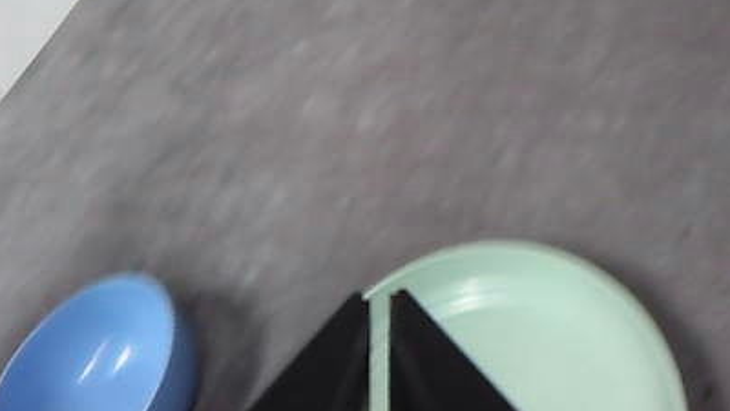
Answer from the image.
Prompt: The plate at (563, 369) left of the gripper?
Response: No

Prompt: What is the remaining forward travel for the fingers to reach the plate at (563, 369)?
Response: 0.214m

